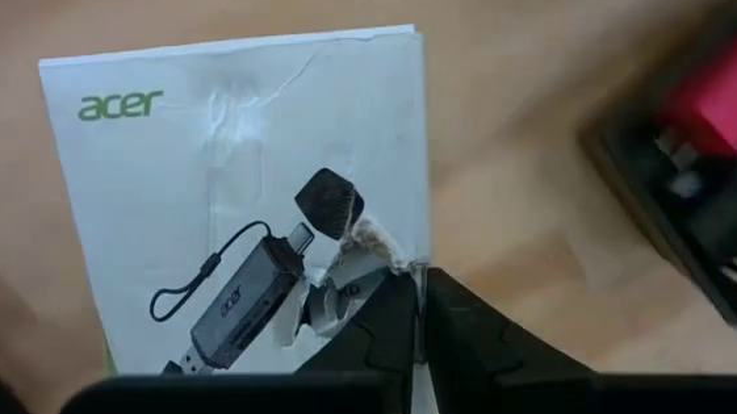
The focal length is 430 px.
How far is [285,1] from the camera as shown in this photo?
8.01 inches

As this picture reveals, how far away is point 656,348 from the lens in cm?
25.6

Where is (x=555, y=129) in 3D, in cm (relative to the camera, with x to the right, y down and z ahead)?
(10.1, -4.2, 22.6)

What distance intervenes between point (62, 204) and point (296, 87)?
16.4 cm

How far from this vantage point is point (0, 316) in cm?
21.3

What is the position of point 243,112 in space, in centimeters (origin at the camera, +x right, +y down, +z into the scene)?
(-3.4, -2.5, 11.5)

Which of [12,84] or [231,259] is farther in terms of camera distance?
[12,84]

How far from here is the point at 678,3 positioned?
222mm

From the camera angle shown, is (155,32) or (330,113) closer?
(330,113)

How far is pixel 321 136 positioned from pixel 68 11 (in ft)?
0.541

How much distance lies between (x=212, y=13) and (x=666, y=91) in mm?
226

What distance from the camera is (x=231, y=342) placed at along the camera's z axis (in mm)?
116

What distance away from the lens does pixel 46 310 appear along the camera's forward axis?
214 millimetres

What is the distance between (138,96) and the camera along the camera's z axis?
0.119 meters

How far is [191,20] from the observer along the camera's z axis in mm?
201

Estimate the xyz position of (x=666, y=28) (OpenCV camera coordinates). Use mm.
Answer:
(161, -96, 224)

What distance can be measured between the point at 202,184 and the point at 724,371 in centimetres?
33.1

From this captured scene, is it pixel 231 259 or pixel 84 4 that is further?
pixel 84 4

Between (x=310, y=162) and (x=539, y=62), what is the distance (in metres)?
0.163

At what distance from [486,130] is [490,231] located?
0.180ft

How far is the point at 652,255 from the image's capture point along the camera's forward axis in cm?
24.5
